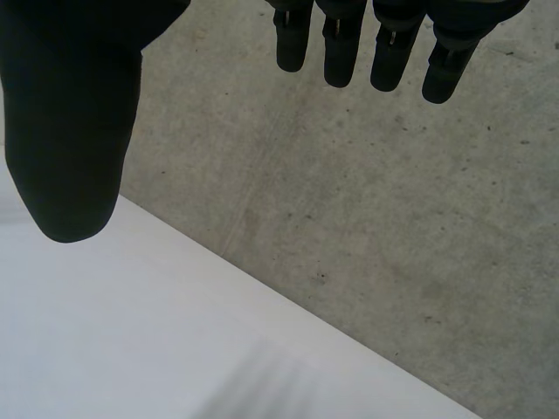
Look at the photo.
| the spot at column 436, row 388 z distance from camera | 615 mm. |
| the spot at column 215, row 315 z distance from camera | 514 mm. |
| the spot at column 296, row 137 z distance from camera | 677 mm. |
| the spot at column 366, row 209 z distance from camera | 640 mm. |
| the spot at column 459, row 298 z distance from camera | 596 mm. |
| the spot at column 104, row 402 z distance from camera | 306 mm. |
